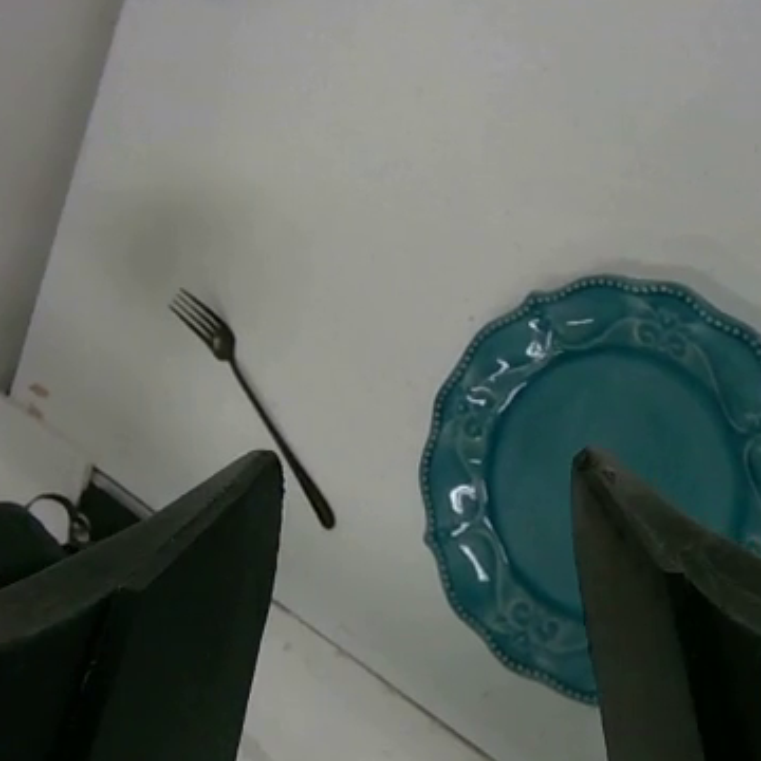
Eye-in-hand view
How far does the hand need to go straight ahead to be even with the plate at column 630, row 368 (cm)?
17.6 centimetres

